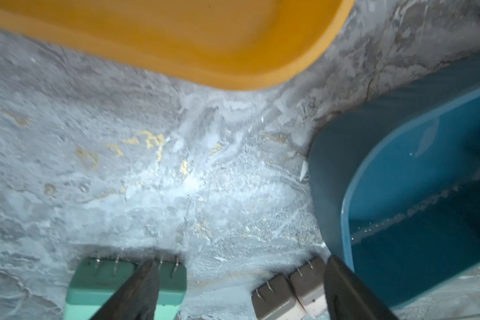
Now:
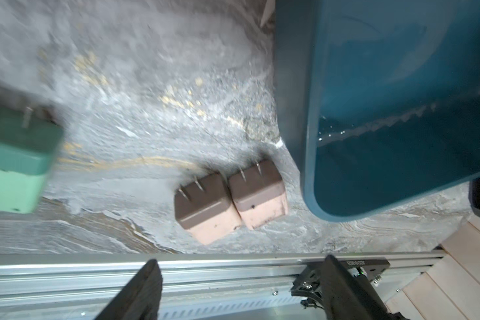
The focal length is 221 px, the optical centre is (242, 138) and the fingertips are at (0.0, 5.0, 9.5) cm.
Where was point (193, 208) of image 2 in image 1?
[269, 308]
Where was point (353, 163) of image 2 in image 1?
[386, 254]
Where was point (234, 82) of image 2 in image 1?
[286, 214]
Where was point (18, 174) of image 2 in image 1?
[170, 305]
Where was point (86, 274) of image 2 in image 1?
out of view
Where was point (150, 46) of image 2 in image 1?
[236, 209]
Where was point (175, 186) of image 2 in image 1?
[251, 289]
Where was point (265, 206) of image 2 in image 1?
[323, 298]
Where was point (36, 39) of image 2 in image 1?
[178, 222]
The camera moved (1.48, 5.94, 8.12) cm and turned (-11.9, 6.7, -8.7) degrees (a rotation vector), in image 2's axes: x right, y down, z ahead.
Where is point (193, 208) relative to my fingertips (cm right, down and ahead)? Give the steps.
Match in image 1: (269, 308)
Lens distortion: small, but non-square pixels can throw off triangulation
Depth by eye ≈ 16.4 cm
Right of the camera ≈ -3.6 cm
Down from the camera ≈ 4.8 cm
Offset = (right, down, depth) − fingertips = (-3.6, 4.8, 16.4) − (0.0, 5.0, 9.5) = (-3.6, -0.2, 6.9) cm
Between the fingers? no
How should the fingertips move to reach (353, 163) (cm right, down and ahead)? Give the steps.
Match in image 1: (386, 254)
Lens distortion: small, but non-square pixels can throw off triangulation
Depth by eye ≈ 16.8 cm
Right of the camera ≈ 8.5 cm
Down from the camera ≈ 1.7 cm
Offset = (right, down, depth) − fingertips = (8.5, 1.7, 16.8) − (0.0, 5.0, 9.5) = (8.5, -3.3, 7.3) cm
Between the fingers? no
